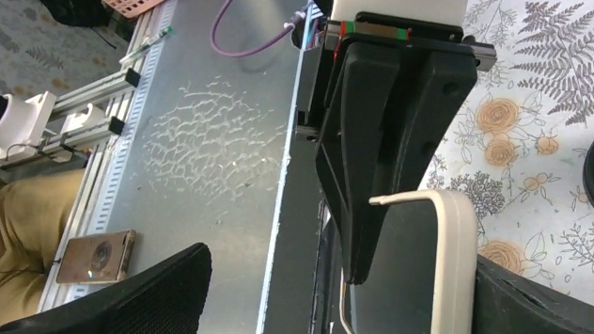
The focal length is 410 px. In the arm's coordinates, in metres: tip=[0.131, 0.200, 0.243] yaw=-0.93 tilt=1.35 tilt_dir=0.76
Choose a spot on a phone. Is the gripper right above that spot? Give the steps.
Phone: at (415, 303)
Where the gripper would land: (375, 282)
Error right in the image ≈ 0.031 m
Error up in the image ≈ -0.021 m
Image right, in the arm's axes = (cos(yaw), sin(yaw)) = (cos(-0.93), sin(-0.93)) = (0.598, -0.802)
Image up, in the arm's axes = (-sin(yaw), cos(yaw)) = (0.802, 0.598)
Move = error right × image right + error up × image up = 0.031 × (0.598, -0.802) + (-0.021) × (0.802, 0.598) = (0.002, -0.037) m
Target = tip + move = (0.131, 0.200) + (0.002, -0.037) = (0.133, 0.163) m
Length of the move = √(0.002² + (-0.037)²) = 0.037 m
Lined up (within 0.02 m)? 0.037 ≥ 0.02, so no
